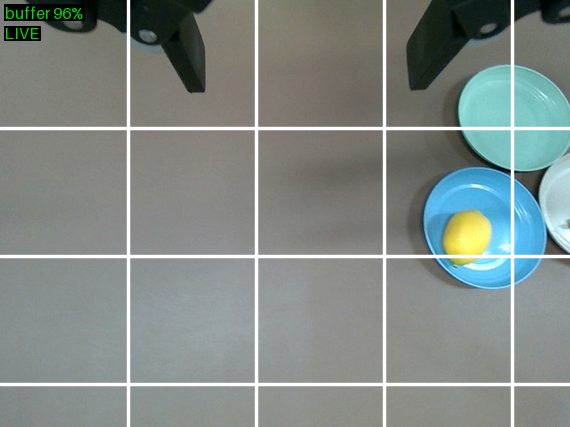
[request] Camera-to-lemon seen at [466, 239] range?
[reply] 51.6 centimetres
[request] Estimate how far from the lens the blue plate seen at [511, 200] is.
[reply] 57.8 centimetres
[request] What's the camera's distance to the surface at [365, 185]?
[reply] 58.9 centimetres
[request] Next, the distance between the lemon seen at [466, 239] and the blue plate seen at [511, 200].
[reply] 14.1 centimetres
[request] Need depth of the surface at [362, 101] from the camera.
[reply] 62.1 centimetres
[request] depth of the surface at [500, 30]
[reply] 10.4 centimetres
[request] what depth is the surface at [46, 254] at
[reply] 54.6 centimetres
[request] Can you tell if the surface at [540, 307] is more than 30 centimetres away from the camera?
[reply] yes
